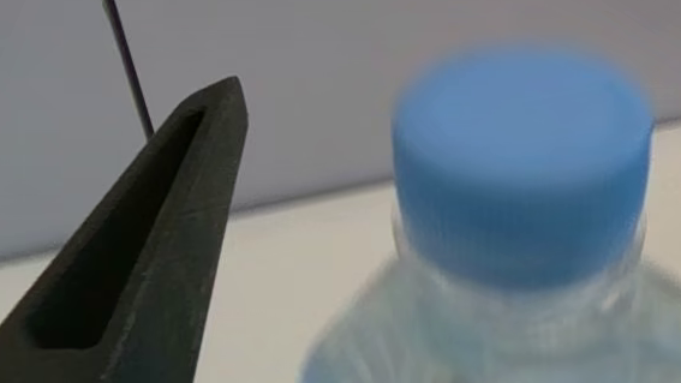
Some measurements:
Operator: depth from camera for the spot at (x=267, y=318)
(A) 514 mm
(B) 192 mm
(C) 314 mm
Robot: (C)
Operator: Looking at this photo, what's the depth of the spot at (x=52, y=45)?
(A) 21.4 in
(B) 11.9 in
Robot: (B)
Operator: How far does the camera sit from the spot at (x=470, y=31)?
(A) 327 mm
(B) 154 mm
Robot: (A)
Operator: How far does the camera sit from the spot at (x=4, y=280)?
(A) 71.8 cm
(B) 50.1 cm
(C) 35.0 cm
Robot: (C)
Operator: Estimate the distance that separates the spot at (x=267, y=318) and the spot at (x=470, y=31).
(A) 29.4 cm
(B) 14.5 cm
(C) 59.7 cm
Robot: (B)
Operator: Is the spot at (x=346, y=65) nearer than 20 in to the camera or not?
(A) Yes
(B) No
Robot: (A)
